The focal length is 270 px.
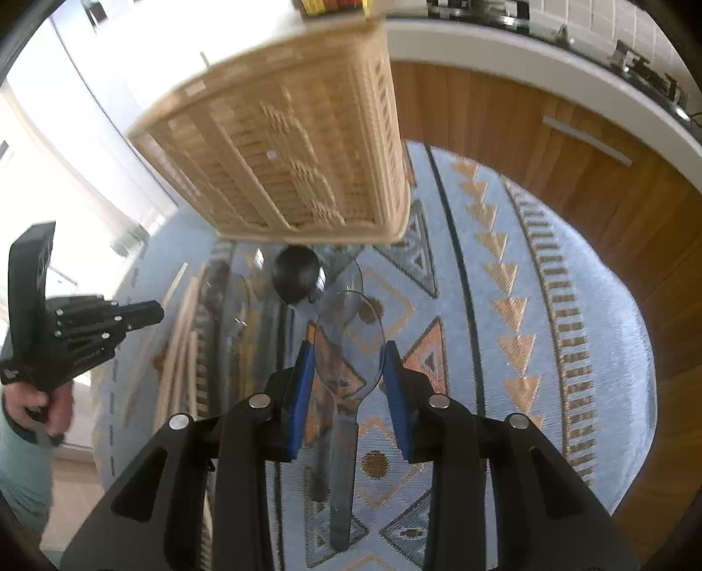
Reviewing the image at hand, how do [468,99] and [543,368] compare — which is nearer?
[543,368]

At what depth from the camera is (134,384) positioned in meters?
0.198

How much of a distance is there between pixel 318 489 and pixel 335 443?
35 millimetres

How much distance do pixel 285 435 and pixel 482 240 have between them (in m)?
0.205

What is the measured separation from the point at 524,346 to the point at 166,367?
0.291m

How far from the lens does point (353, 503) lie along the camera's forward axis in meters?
0.126

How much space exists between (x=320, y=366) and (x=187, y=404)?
0.390ft

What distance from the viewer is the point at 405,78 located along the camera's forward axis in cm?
29.0

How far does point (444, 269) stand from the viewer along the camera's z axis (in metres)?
0.204

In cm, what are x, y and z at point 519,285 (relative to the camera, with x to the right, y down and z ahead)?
(13.4, 0.0, 18.2)

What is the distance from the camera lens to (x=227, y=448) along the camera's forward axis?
5.8cm

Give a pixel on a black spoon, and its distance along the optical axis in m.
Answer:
[295,275], 0.167 m

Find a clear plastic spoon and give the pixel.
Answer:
[350,338]

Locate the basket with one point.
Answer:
[290, 149]

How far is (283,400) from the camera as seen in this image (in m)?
0.082

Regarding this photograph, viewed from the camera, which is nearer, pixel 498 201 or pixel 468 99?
pixel 498 201

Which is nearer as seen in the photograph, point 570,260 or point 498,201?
point 570,260

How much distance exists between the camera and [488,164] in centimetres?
36.0

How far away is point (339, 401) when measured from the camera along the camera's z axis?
155mm

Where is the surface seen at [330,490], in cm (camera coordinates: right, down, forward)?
(-1.1, 12.7, 13.4)
